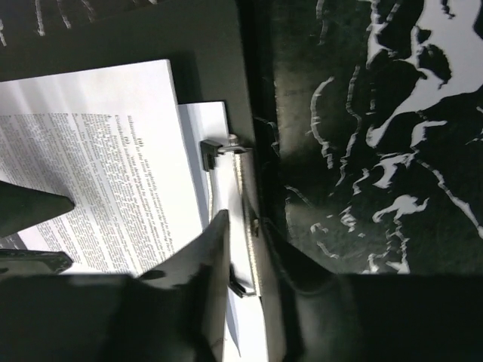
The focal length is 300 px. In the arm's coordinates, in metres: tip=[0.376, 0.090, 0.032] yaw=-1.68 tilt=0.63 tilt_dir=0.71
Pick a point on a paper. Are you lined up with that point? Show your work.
Paper: pixel (93, 137)
Spot straight below the gripper: (249, 213)
Offset right in the picture ≈ -0.127 m
Offset up in the picture ≈ 0.022 m
Picture right, in the arm's axes = (cos(yaw), sin(yaw)) = (cos(-1.68), sin(-1.68)) = (-0.109, -0.994)
Picture up, in the arm's axes = (-sin(yaw), cos(yaw)) = (0.994, -0.109)
Move = offset right * picture right + offset up * picture up = -0.127 * (-0.109, -0.994) + 0.022 * (0.994, -0.109) = (0.036, 0.124) m
Target = tip + move = (0.376, 0.090) + (0.036, 0.124) = (0.412, 0.214) m
Length of the move = sqrt(0.036^2 + 0.124^2) = 0.129 m
Lined up (within 0.02 m)? 0.129 >= 0.02, so no
